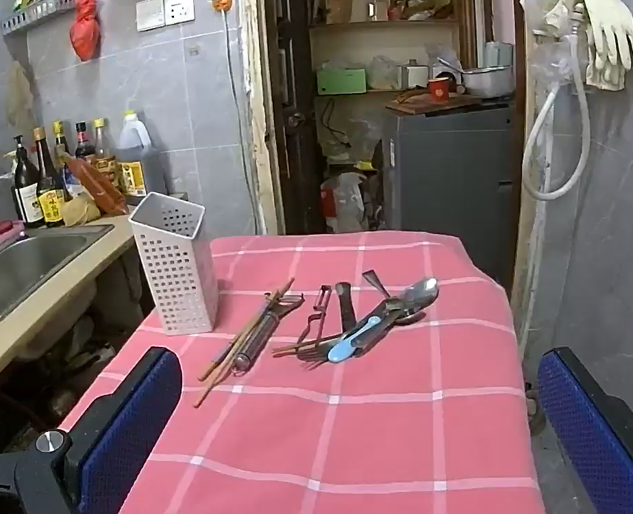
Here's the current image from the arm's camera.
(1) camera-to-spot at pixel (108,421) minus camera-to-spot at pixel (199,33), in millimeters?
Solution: -853 mm
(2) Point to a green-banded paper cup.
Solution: Green-banded paper cup not found
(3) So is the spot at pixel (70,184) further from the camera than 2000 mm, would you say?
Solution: No
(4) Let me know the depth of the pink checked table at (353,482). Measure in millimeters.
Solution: 310 mm
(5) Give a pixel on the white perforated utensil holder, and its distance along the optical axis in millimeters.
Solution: (177,270), 499 mm
